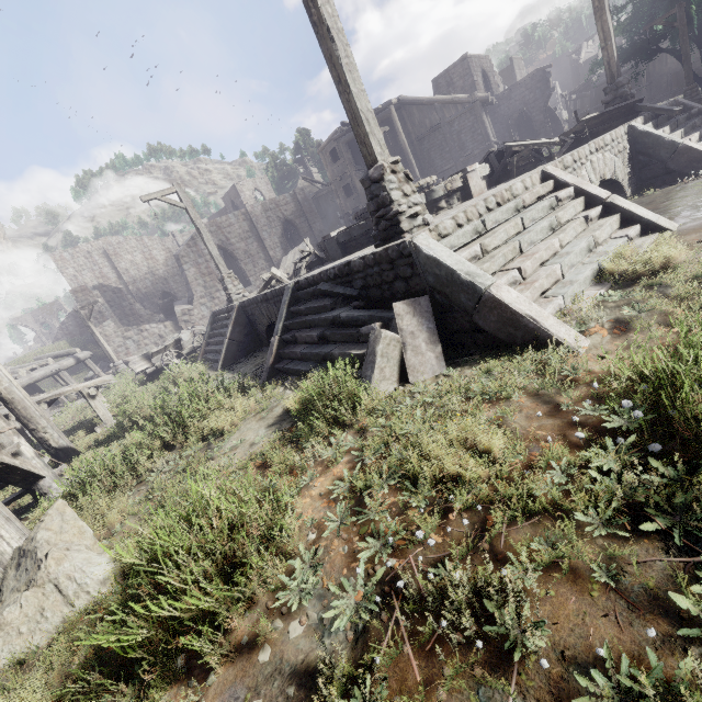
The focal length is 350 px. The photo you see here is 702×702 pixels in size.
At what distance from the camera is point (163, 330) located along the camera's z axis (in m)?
26.5

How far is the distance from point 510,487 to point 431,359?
2356 millimetres

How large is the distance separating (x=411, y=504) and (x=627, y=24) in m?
36.7

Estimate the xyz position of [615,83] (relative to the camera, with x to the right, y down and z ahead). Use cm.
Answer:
(764, -770, 1012)

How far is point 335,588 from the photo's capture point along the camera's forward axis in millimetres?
2225

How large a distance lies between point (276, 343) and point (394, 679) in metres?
6.34

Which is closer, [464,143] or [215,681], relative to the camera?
[215,681]

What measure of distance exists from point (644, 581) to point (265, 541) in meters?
2.44

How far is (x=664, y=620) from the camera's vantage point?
58.5 inches

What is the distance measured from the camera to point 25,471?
5.59 metres

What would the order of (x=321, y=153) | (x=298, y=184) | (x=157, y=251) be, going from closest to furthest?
(x=321, y=153) < (x=157, y=251) < (x=298, y=184)

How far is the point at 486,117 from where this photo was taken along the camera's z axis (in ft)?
87.0

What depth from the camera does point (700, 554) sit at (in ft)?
5.42

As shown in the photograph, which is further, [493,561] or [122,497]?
[122,497]

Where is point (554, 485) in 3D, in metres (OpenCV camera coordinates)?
(1.31, 0.87, 2.27)

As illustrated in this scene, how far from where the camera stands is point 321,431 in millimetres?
4152

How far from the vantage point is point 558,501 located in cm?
207

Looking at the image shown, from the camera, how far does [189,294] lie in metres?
27.8

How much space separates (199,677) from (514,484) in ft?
7.67

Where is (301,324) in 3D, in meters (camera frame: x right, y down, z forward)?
(-1.00, -0.54, 7.00)

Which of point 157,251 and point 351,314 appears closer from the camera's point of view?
point 351,314

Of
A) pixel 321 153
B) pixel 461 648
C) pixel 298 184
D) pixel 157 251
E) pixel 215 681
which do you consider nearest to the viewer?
pixel 461 648

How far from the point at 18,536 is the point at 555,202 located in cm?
891
